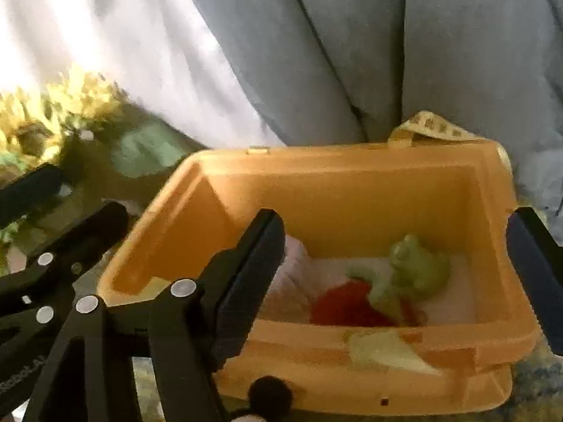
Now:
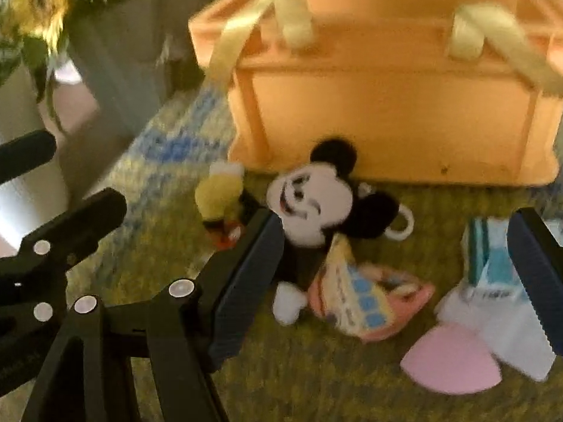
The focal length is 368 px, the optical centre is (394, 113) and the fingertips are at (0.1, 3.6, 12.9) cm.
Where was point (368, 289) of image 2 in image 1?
out of view
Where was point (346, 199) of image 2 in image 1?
out of view
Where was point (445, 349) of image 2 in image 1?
out of view
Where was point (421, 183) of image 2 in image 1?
[360, 416]
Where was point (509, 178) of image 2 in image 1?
[453, 407]
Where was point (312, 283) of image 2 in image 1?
out of view
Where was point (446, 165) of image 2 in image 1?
[386, 397]
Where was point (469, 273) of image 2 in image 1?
out of view
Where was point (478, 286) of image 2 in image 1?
out of view
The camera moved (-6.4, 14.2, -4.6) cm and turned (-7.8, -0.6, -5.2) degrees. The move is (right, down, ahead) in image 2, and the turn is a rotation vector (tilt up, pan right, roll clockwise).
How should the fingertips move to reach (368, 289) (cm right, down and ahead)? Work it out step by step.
Same point in image 1: out of view, so can't triangulate
Depth by eye ≈ 17.7 cm
Right of the camera ≈ -1.4 cm
Down from the camera ≈ 9.3 cm
From the fingertips = (right, down, depth) − fingertips = (-1.4, 9.3, 17.7) − (0.1, 3.6, 12.9) = (-1.5, 5.7, 4.8) cm
Between the fingers? no
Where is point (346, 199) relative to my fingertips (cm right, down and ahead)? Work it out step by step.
Same point in image 1: out of view, so can't triangulate
Depth by eye ≈ 23.3 cm
Right of the camera ≈ -3.1 cm
Down from the camera ≈ 5.6 cm
From the fingertips = (right, down, depth) − fingertips = (-3.1, 5.6, 23.3) − (0.1, 3.6, 12.9) = (-3.2, 2.0, 10.4) cm
Between the fingers? no
